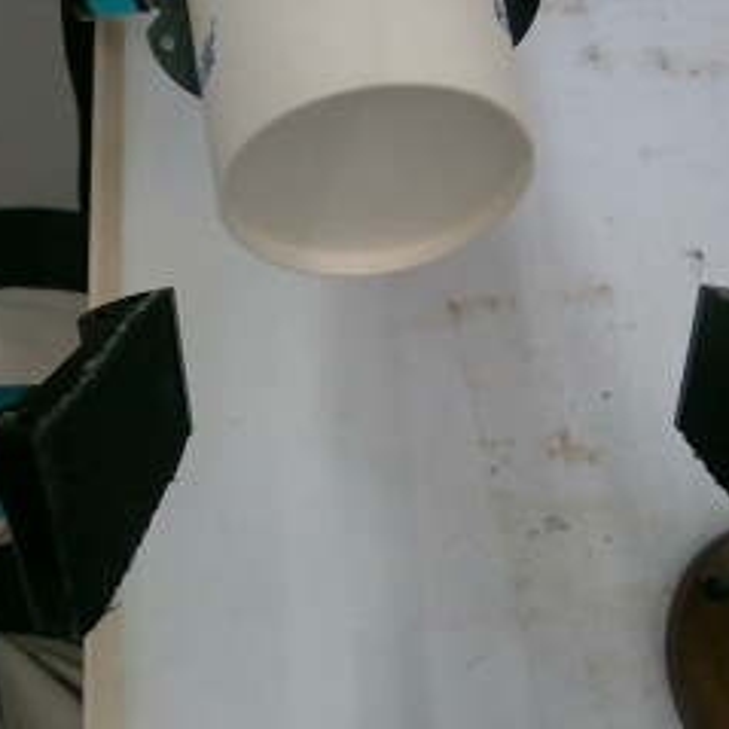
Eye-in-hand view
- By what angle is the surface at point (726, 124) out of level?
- 0°
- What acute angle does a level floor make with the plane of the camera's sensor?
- 22°
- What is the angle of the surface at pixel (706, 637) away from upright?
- 85°
